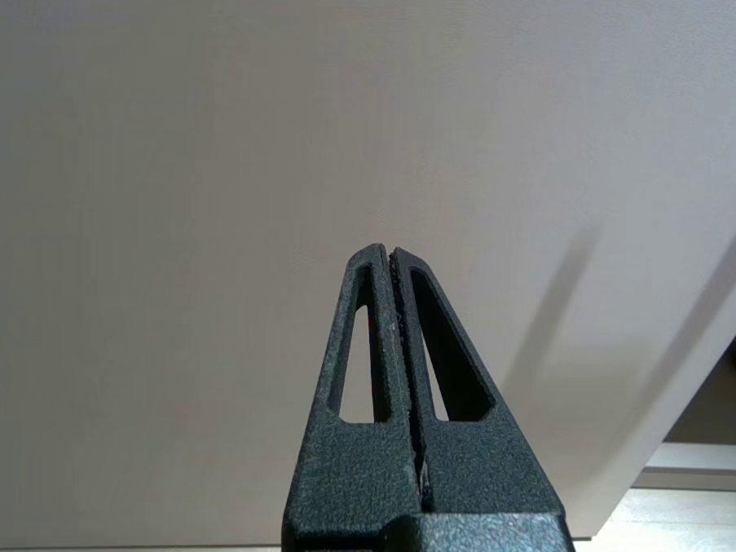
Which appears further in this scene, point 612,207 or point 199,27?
point 612,207

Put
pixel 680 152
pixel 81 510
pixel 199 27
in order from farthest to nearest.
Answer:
pixel 81 510 > pixel 680 152 > pixel 199 27

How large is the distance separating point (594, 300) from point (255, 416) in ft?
1.303

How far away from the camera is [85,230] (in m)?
0.463

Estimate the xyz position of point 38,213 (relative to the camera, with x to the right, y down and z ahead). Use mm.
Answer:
(-290, -55, 450)

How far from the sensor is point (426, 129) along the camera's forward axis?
1.418 feet

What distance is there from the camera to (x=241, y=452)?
0.663 m

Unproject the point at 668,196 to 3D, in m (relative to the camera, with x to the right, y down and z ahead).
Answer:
(0.268, -0.071, 0.489)

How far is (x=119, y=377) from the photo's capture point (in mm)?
571

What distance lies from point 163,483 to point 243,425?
17.0 cm

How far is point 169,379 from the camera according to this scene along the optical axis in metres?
0.577

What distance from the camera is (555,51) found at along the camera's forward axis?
0.406 m

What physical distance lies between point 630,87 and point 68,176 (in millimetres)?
461

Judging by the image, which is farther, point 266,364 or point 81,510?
point 81,510

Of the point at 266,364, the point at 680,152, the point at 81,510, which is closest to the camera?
the point at 680,152

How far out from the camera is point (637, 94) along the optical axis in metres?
0.431

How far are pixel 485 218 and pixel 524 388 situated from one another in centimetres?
24.2

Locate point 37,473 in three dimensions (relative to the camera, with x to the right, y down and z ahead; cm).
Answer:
(-43.4, 25.9, 66.5)

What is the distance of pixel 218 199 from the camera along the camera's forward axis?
45.4cm

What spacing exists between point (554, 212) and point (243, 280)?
0.295 meters

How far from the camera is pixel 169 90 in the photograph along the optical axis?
1.308 feet

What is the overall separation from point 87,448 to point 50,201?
35.2cm

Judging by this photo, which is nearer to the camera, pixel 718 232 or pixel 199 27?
pixel 199 27
